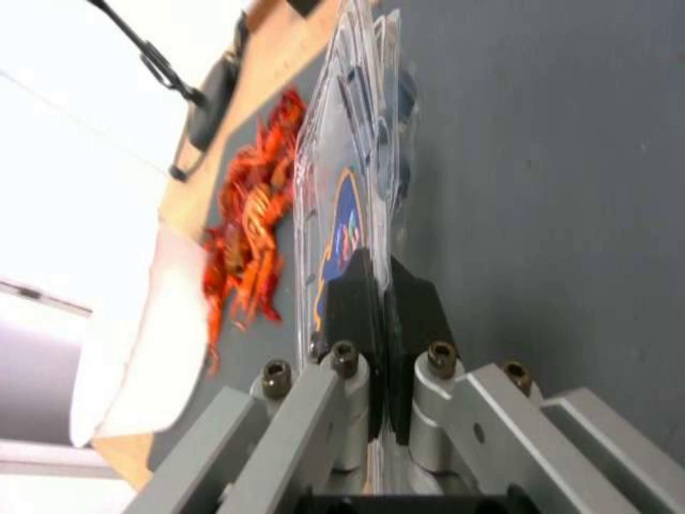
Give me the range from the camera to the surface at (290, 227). 35.4 centimeters.
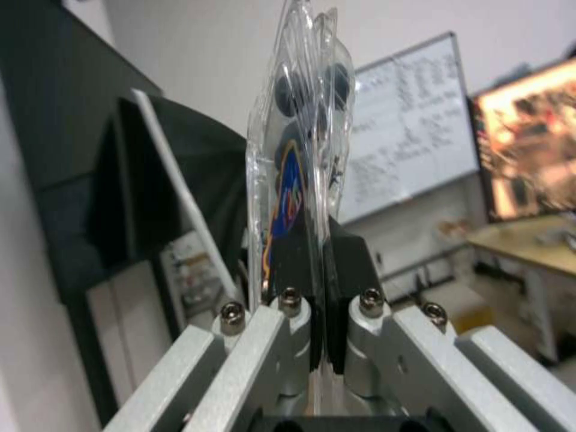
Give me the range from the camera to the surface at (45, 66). 70.2 centimeters.
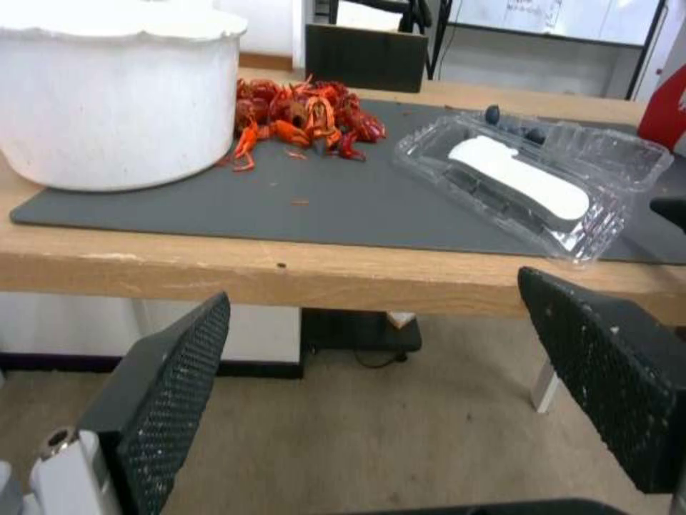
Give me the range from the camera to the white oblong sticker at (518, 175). 30.9 centimeters.
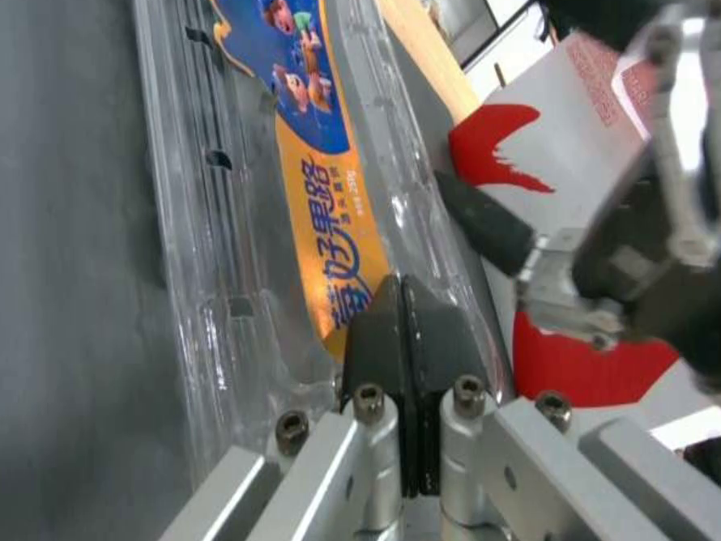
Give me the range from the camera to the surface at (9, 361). 8.6 centimeters.
